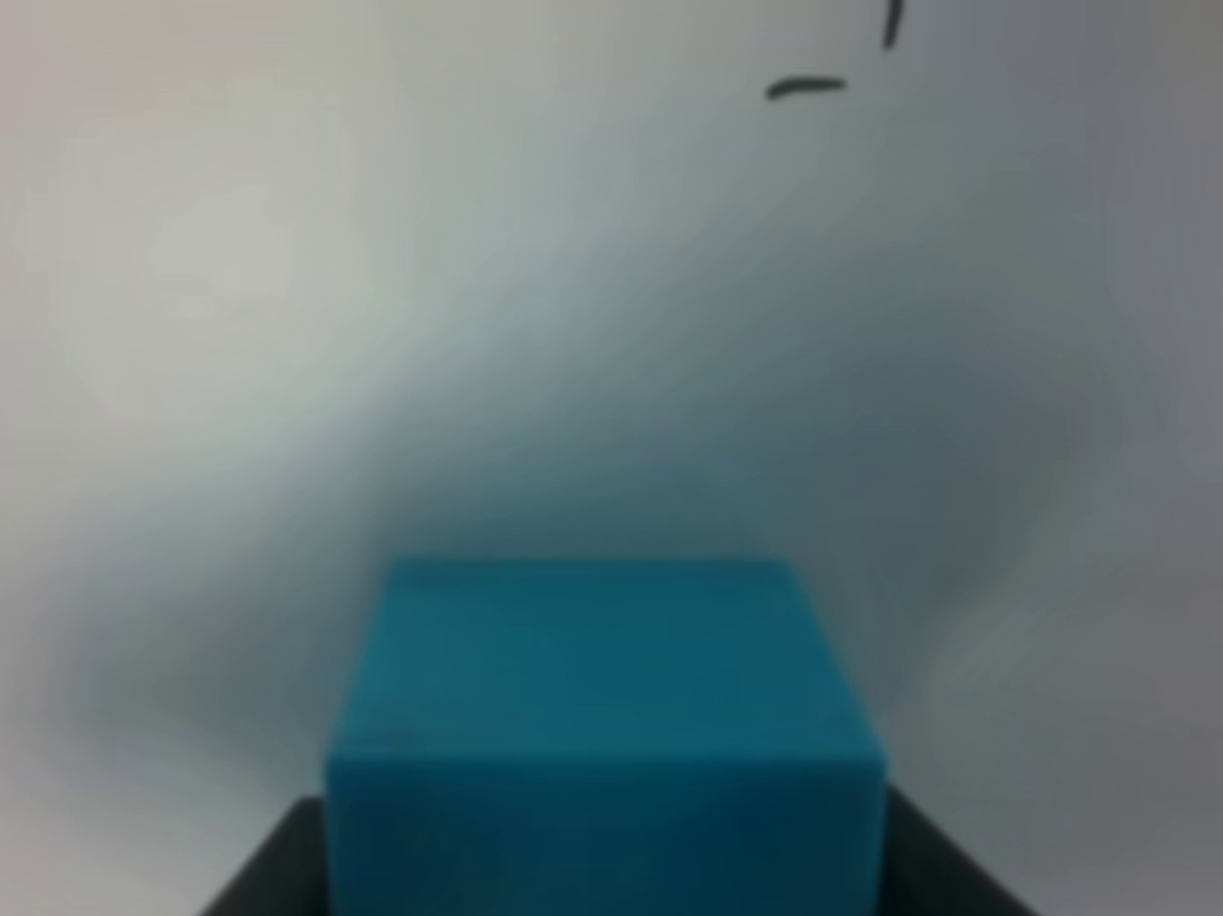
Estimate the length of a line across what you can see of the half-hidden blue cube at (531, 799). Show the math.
Actual size ≈ 4.4 cm
Edges: (327, 799), (882, 799)
Size in pixels = 882 − 327 = 555 px
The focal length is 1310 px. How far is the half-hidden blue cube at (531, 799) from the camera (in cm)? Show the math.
Depth = focal length × actual size / size in pixels = 1310 × 4.4 / 555 = 10.4 cm
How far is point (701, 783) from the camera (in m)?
0.103
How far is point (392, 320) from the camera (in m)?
0.126
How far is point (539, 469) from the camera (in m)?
0.131
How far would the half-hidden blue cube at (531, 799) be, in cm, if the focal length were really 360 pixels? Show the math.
Depth = focal length × actual size / size in pixels = 360 × 4.4 / 555 = 2.9 cm
